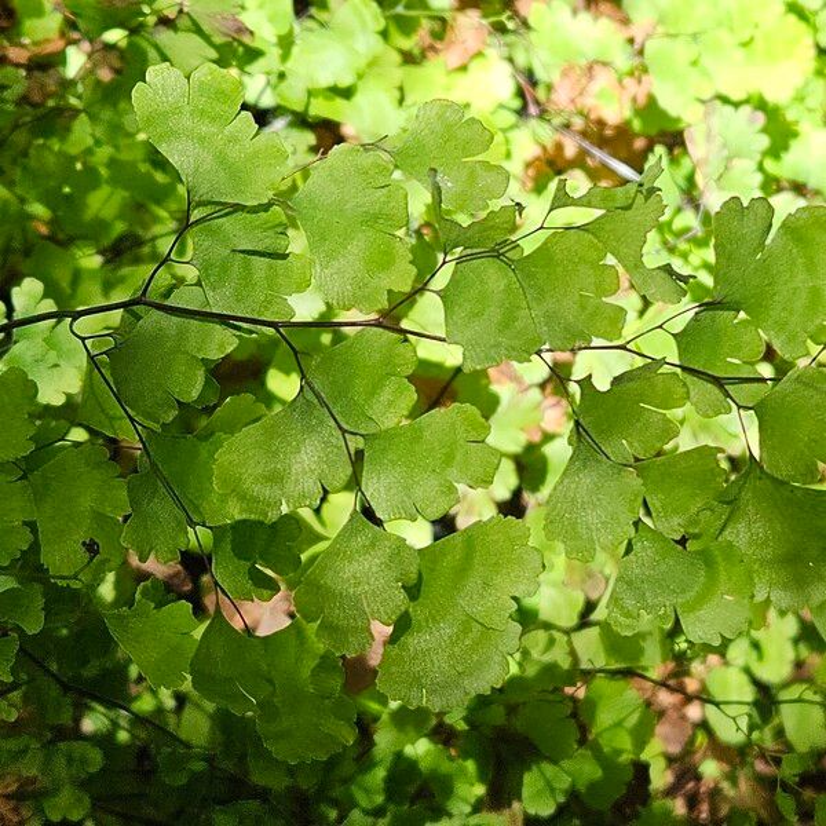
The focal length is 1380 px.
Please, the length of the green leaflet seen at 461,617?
22 mm
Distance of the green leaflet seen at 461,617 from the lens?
144 mm
